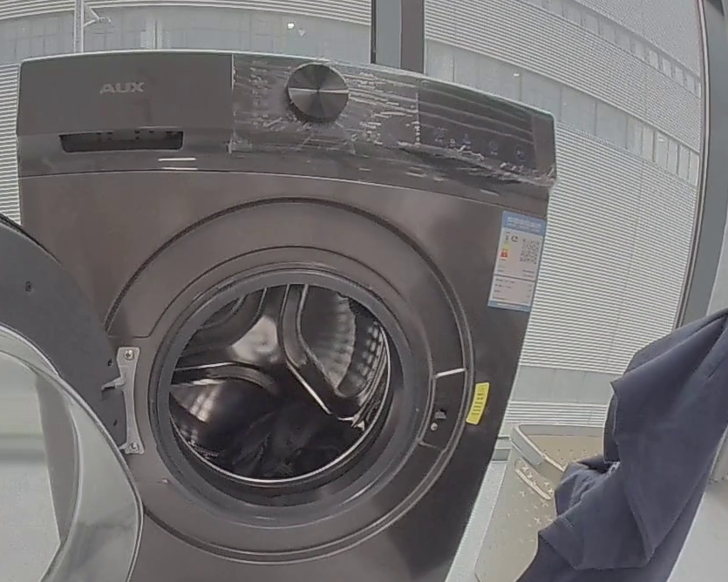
Is pixel [366, 207] less than 200 mm from the camera?
Answer:
nope
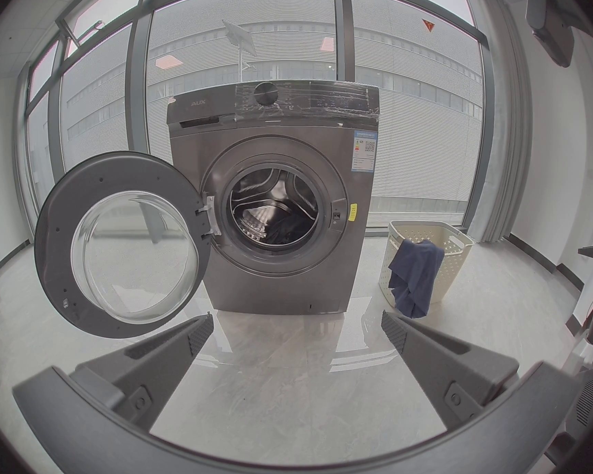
Is pixel [135, 166] less than 100 mm from the camera?
Answer:
nope
